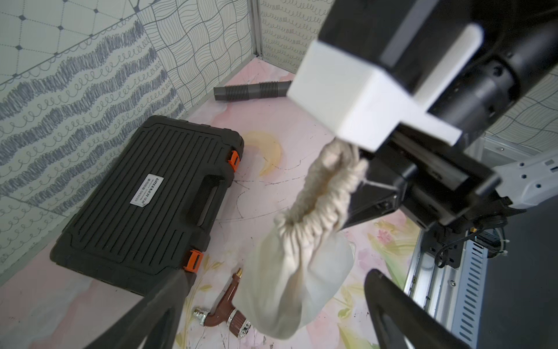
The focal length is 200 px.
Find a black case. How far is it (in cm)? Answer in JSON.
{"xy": [136, 211], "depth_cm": 40.7}
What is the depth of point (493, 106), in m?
0.116
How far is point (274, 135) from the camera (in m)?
0.592
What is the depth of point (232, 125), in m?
0.616
